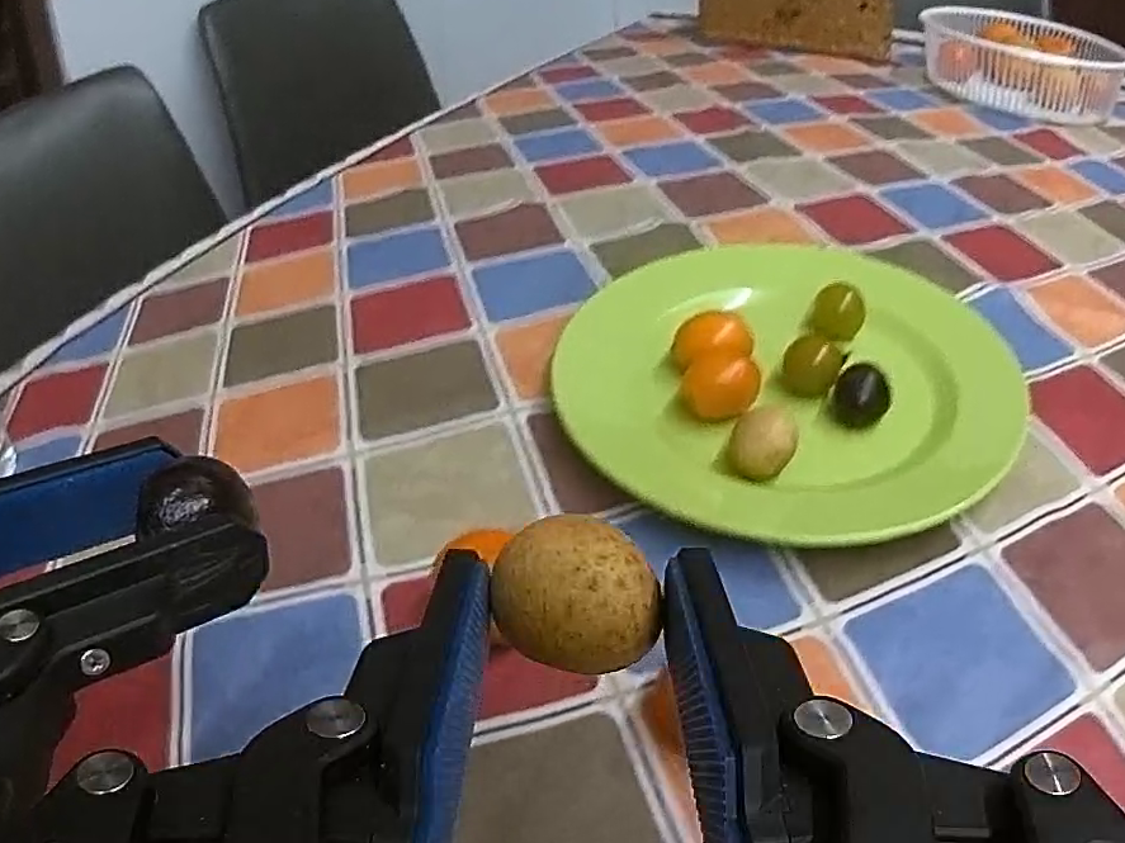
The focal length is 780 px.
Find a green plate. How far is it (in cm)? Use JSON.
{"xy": [948, 439], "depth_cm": 30.2}
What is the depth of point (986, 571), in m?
0.26
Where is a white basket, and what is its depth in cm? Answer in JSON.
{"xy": [1074, 84], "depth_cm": 66.9}
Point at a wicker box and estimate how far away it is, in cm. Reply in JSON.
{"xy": [821, 10], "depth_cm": 85.9}
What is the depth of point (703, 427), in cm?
33.1
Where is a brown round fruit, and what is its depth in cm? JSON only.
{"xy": [575, 587], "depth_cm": 10.8}
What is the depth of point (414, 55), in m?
1.20
